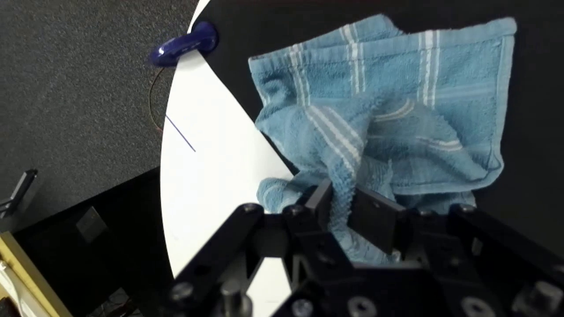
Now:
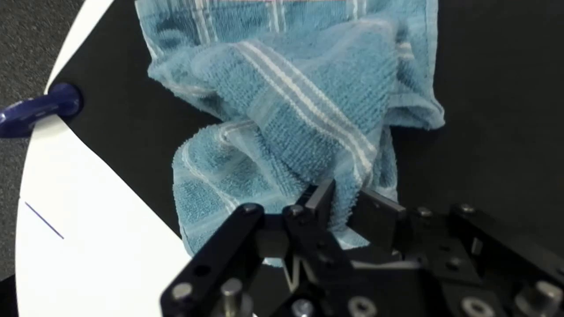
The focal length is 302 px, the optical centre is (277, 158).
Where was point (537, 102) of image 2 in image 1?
out of view
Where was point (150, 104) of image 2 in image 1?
[274, 44]
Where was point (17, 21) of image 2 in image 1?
out of view
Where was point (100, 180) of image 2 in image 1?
[227, 108]
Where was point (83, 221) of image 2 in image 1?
[211, 140]
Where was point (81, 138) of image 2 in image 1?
[215, 71]
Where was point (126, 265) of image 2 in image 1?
[241, 178]
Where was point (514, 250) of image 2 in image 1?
on the gripper
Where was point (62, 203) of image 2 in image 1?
[196, 123]
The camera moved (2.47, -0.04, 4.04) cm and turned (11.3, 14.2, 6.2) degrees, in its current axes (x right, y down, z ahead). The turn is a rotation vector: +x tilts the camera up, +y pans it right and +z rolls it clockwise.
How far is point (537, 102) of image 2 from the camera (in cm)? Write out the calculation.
Match in image 1: out of view, so can't triangulate
Estimated depth ≈ 22.0 cm
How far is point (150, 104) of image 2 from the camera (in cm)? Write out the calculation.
Match in image 1: (274, 44)
Lens distortion: small
Corrected for the turn = (274, 44) rotated by (-11.3, -14.2, -6.2) degrees = (190, 110)
Disparity in x = 190 - 150 = 40 px
Pixels from centre = 190 - 277 = -87 px
Depth = (focal length × move right - pixels from centre × move ahead) / disparity = (302 × 2.47 - (-87) × 4.04) / 40 = (745.94 - (-351.48)) / 40 = 1097.42 / 40 = 27.4 cm
